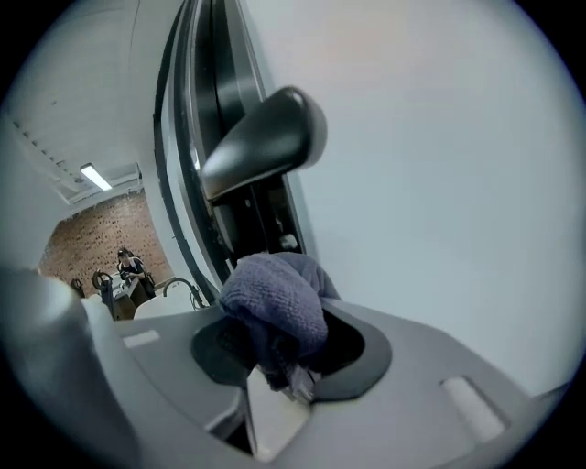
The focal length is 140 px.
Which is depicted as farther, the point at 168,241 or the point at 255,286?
the point at 168,241

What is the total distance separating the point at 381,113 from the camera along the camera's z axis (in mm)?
65

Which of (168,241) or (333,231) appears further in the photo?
(168,241)

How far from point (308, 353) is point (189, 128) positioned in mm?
272

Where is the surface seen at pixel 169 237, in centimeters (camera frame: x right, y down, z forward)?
(-201.7, 15.0, 182.9)

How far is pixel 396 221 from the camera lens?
0.085 metres

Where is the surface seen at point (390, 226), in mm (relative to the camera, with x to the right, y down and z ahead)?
(72, -1, 89)

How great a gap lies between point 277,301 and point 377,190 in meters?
0.098

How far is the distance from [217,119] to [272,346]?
0.226 meters

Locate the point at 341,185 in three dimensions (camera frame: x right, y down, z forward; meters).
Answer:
(0.039, -0.034, 0.103)

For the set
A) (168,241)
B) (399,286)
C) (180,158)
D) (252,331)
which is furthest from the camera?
(168,241)

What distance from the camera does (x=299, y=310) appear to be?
0.234 feet

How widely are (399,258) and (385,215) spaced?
0.036 m

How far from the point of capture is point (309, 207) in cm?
12.8

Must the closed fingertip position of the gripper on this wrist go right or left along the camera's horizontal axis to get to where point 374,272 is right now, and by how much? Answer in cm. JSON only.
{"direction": "right", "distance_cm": 7.9}

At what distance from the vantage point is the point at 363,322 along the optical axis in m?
0.064

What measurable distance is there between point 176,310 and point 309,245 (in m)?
1.722

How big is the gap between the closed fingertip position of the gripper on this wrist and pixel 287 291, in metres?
0.037

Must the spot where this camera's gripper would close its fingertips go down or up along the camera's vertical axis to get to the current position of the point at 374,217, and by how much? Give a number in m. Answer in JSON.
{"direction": "up", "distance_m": 0.061}

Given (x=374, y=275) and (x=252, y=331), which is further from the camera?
(x=374, y=275)

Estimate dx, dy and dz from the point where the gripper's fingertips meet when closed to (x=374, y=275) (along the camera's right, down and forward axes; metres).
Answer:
(0.080, -0.012, 0.002)

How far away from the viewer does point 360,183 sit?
94 millimetres

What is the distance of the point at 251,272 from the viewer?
79 millimetres

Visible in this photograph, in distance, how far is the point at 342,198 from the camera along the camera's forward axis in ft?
0.348

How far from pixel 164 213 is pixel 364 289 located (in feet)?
9.016

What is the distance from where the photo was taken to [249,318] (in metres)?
0.068

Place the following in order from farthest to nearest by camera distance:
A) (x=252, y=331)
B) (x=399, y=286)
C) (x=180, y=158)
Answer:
1. (x=180, y=158)
2. (x=399, y=286)
3. (x=252, y=331)
